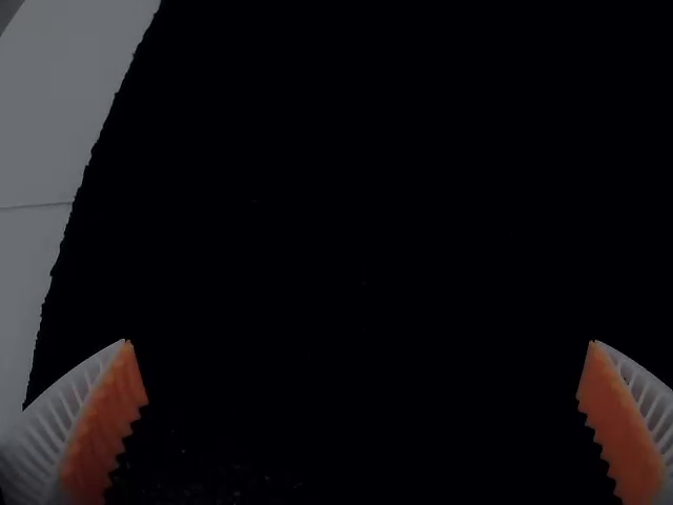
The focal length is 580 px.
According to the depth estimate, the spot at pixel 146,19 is 34.8 centimeters from the camera.
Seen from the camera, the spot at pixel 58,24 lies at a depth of 36.6 centimeters.
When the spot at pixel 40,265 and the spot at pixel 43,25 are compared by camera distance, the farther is the spot at pixel 43,25.
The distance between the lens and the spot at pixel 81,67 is 33.1 centimeters.
